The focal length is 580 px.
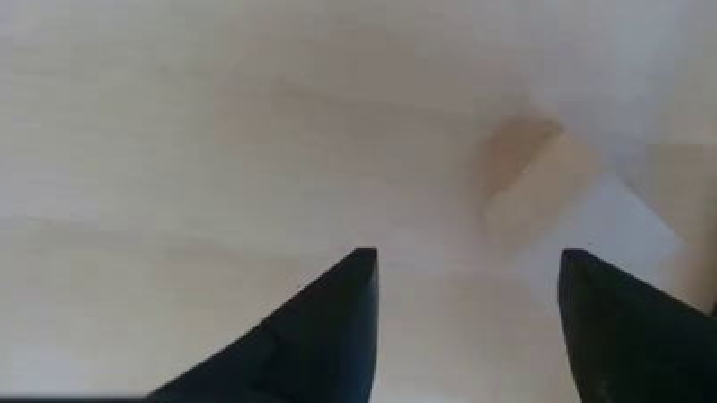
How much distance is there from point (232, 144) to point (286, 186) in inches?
0.64

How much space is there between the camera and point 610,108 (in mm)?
132

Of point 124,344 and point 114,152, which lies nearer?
point 114,152

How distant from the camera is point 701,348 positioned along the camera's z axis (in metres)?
0.064

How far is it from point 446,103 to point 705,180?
0.224 feet

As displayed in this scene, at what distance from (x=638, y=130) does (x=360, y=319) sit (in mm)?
90

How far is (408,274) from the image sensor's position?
0.155 metres

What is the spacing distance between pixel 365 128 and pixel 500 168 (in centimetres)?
3.4

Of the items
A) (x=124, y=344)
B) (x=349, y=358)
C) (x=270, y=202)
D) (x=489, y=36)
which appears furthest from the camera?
(x=124, y=344)

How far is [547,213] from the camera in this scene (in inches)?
5.34

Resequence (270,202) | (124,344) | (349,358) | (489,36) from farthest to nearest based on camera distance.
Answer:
(124,344) → (270,202) → (489,36) → (349,358)

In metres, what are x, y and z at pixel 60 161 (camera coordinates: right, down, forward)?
(-0.072, -0.010, 0.149)

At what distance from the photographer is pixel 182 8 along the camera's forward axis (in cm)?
13.1

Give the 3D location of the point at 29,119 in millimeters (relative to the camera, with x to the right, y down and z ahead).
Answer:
(-78, -20, 145)

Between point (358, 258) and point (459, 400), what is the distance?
9.2 cm

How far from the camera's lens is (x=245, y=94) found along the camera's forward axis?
138 millimetres

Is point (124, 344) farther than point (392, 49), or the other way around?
point (124, 344)

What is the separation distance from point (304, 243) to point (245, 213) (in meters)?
0.017

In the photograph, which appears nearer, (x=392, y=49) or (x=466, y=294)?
(x=392, y=49)

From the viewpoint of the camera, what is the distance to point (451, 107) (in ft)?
0.445

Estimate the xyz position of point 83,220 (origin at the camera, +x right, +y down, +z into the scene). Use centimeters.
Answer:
(-6.9, 0.5, 15.5)

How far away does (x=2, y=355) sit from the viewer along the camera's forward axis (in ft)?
0.576

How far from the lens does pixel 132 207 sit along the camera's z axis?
0.502 ft
